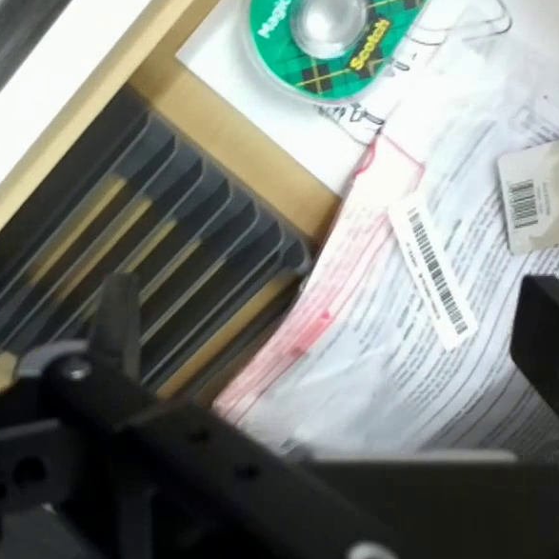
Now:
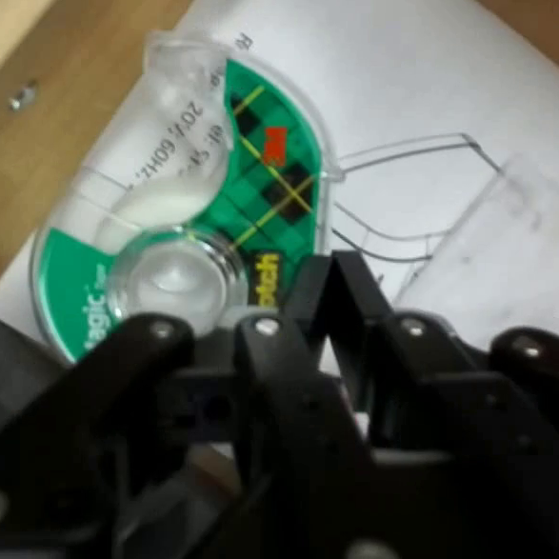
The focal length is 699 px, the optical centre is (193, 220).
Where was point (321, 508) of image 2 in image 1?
on the gripper
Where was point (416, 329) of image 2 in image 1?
on the gripper
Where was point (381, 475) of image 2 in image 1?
on the gripper
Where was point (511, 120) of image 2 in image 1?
out of view
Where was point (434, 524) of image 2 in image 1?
on the gripper
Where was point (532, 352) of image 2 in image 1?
on the gripper
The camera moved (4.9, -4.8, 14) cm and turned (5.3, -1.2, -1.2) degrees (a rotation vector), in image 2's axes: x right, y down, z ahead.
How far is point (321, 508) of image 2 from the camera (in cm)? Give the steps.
In image 1: it moves with the camera, so can't triangulate
Depth ~ 7.6 cm
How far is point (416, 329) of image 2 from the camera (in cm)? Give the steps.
In image 1: it moves with the camera, so can't triangulate
Depth ~ 12.7 cm
